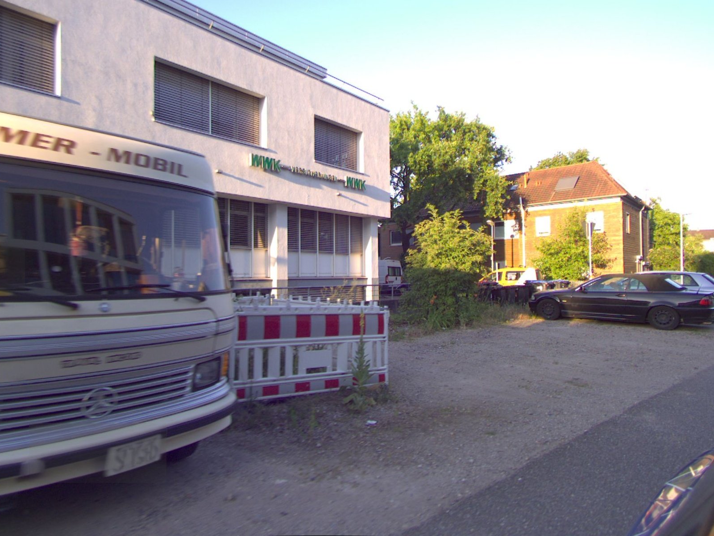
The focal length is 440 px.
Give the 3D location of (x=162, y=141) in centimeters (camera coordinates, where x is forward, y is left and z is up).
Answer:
(314, 143, 89)

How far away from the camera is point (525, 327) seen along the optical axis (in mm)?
11574

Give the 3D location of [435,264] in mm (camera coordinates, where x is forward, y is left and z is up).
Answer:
(11954, -2057, 88)

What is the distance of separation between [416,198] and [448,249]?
17496mm

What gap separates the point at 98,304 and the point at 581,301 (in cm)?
1291

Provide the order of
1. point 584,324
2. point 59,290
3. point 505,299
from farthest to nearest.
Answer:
point 505,299 > point 584,324 > point 59,290

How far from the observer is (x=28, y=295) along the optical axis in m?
2.17

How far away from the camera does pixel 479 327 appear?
11653 mm

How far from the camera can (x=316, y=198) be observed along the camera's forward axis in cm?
1660

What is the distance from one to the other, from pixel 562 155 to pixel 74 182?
55823 mm

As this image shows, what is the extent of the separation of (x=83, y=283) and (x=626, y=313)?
42.4ft

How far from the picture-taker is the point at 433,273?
1249 centimetres

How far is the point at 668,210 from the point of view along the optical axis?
1545 inches

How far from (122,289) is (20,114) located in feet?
3.80

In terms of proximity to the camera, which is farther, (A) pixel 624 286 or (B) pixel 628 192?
(B) pixel 628 192

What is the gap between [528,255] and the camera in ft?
105

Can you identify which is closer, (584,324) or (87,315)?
(87,315)

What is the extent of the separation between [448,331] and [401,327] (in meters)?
1.26

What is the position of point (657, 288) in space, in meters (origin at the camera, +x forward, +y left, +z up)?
(11.84, -7.58, -0.49)

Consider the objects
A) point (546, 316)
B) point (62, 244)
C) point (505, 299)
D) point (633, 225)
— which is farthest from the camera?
point (633, 225)

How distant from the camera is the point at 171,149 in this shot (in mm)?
3170

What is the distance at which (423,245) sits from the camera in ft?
40.2

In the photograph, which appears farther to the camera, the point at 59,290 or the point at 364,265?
the point at 364,265
